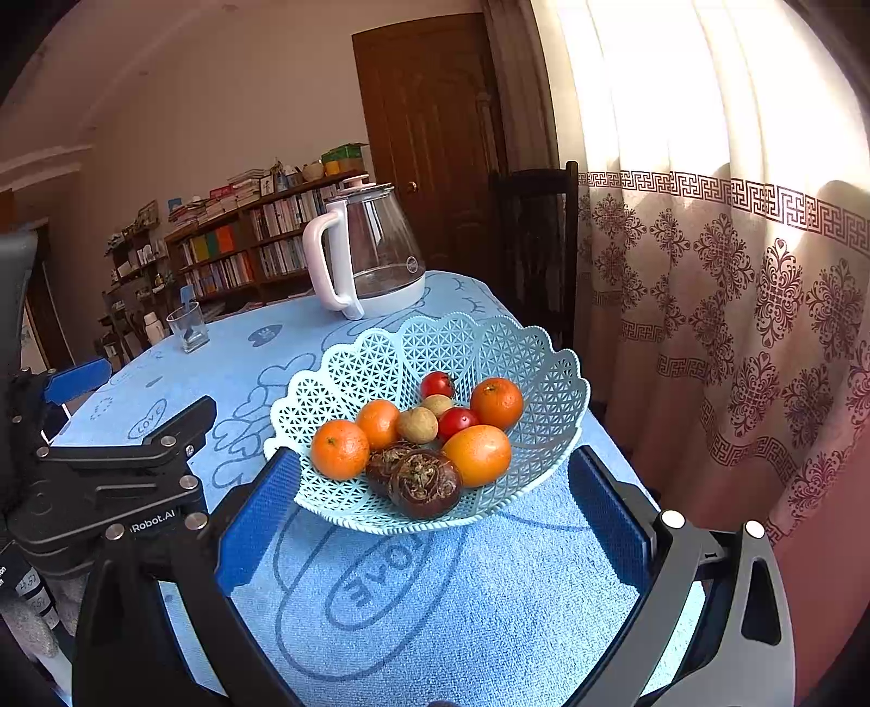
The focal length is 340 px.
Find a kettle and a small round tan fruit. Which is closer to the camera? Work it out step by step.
Kettle: pixel (373, 273), depth ≈ 46.2 cm
Small round tan fruit: pixel (418, 423), depth ≈ 21.4 cm
Comparison: 21.4 < 46.2
Answer: small round tan fruit
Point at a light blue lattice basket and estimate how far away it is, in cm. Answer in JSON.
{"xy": [381, 364], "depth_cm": 30.2}
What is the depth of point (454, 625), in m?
0.12
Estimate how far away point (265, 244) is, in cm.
191.0
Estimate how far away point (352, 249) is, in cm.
44.4
